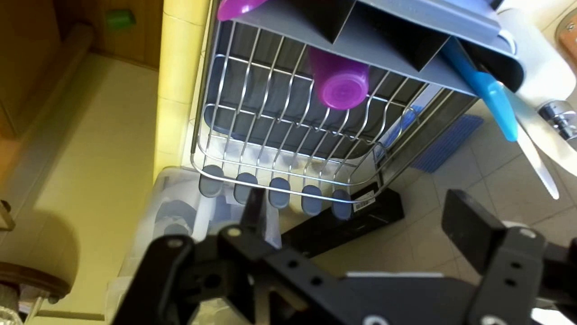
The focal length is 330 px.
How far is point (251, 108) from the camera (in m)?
0.51
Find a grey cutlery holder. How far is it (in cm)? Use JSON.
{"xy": [370, 49], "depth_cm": 32.3}
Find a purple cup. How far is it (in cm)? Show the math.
Position in the image: (343, 85)
Edge pixels: (313, 74), (367, 92)
Apparent size = sqrt((367 - 313)^2 + (92 - 74)^2) = 57 px
Actual size ≈ 6.6 cm
Depth = focal length * actual size / apparent size = 330 * 6.6 / 57 = 38.2 cm
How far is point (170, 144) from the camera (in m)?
0.63
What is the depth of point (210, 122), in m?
0.52
